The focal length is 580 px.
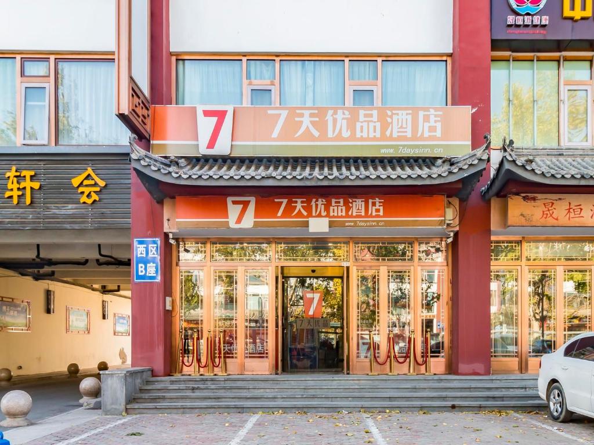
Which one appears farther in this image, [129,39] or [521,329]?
[521,329]

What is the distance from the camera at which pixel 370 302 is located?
40.8ft

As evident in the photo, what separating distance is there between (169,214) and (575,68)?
30.3ft

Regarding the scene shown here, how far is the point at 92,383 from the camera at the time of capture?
11719 millimetres

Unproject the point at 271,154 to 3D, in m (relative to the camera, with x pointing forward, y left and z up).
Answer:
(11.70, 0.51, 1.36)

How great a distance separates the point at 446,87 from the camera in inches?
488

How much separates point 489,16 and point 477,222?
4299 mm

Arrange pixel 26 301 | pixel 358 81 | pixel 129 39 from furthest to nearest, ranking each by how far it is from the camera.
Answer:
pixel 26 301 → pixel 358 81 → pixel 129 39

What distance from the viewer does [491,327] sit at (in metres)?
12.4

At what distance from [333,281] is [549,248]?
4.73 meters

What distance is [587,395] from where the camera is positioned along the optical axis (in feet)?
27.6

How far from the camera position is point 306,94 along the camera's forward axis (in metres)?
12.5

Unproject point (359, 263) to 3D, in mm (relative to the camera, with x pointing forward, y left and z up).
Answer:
(12477, -1350, -889)

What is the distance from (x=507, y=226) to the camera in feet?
38.1

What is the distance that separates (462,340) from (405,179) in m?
3.59

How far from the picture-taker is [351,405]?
10430 mm

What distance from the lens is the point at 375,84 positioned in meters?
12.4

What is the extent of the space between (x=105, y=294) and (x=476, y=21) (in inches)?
807

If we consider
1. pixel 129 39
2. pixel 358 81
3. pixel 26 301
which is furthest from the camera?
pixel 26 301

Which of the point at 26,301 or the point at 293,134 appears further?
the point at 26,301

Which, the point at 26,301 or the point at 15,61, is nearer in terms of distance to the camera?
the point at 15,61

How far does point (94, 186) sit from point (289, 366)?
5.62 meters

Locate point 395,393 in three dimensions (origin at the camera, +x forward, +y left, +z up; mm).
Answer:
(10719, -1811, -3158)
